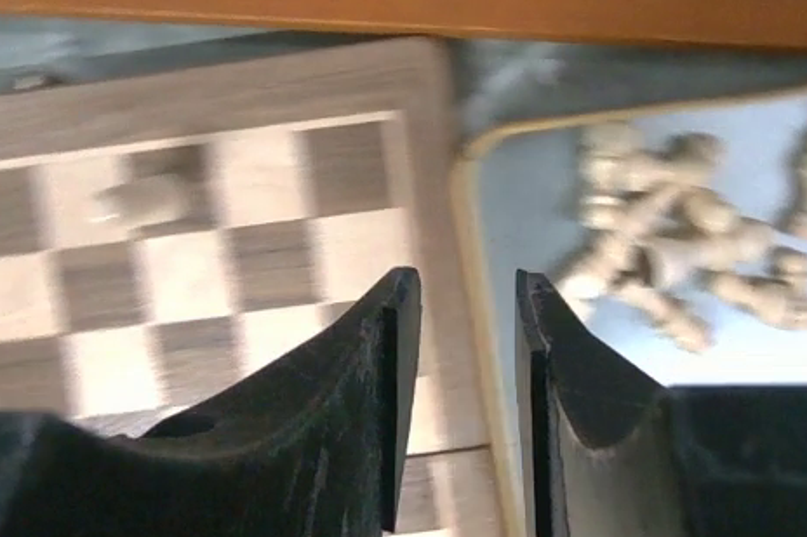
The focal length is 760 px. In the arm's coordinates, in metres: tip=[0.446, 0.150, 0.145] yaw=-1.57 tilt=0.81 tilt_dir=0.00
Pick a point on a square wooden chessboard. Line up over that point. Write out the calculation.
Square wooden chessboard: at (7, 306)
Going straight down, the gripper lands at: (482, 225)
Offset right in the image ≈ -0.164 m
Offset up in the image ≈ -0.028 m
Image right, in the arm's axes = (cos(yaw), sin(yaw)) = (cos(-1.57), sin(-1.57)) = (0.001, -1.000)
Image up, in the arm's axes = (-sin(yaw), cos(yaw)) = (1.000, 0.001)
Move = offset right × image right + offset up × image up = -0.164 × (0.001, -1.000) + (-0.028) × (1.000, 0.001) = (-0.028, 0.164) m
Goal = tip + move = (0.446, 0.150) + (-0.028, 0.164) = (0.418, 0.314) m
Length of the move = √((-0.028)² + 0.164²) = 0.166 m
Lined up to begin with (within 0.02 m)? 0.166 ≥ 0.02, so no
